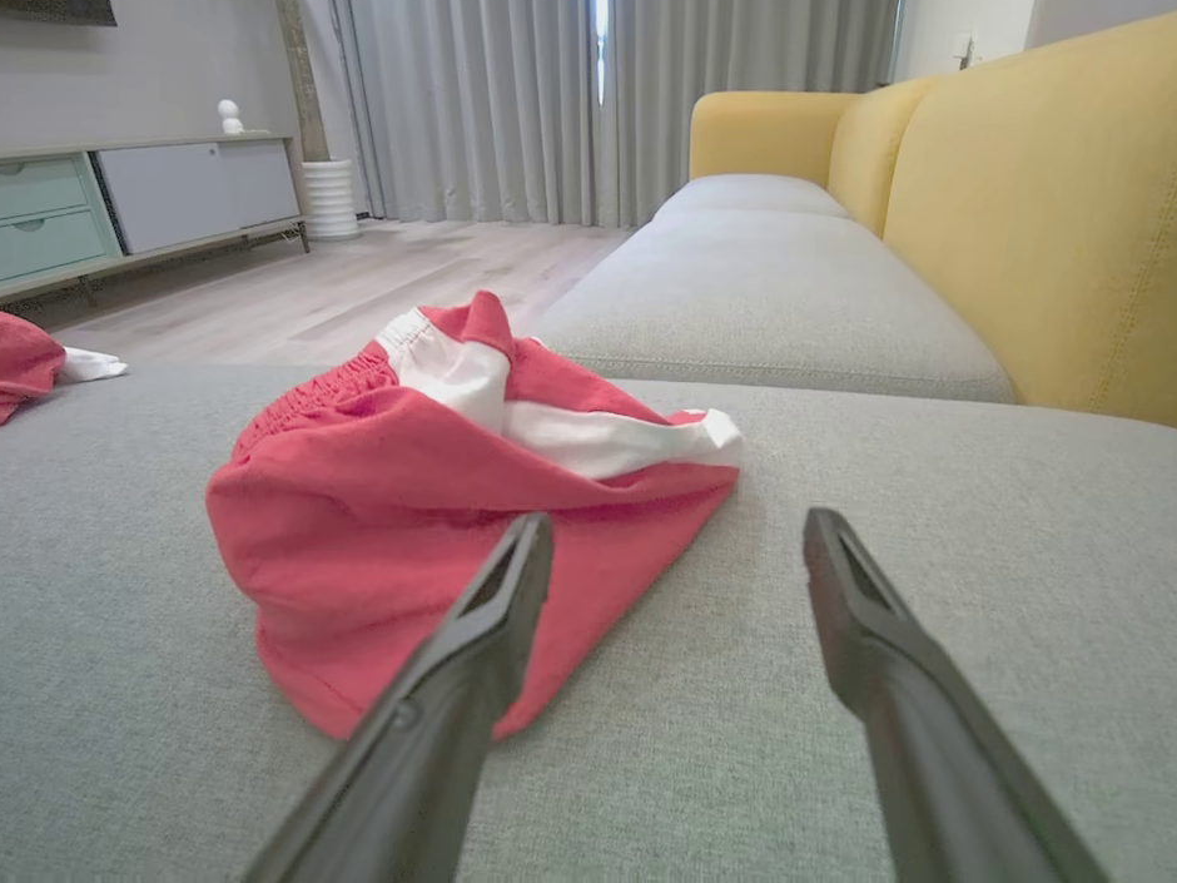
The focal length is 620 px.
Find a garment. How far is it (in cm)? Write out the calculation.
Location: (458, 433)
Endpoints: (285, 691), (575, 364)
Apparent size = sqrt((575 - 285)**2 + (691 - 364)**2) = 437 px
Physical size ~ 14.7 cm
Depth = focal length * physical size / apparent size = 620 * 14.7 / 437 = 20.9 cm
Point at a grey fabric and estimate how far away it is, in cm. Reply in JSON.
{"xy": [743, 296], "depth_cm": 73.2}
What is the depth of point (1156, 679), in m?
0.22
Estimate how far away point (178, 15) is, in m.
2.37
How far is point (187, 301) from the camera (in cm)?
208.3
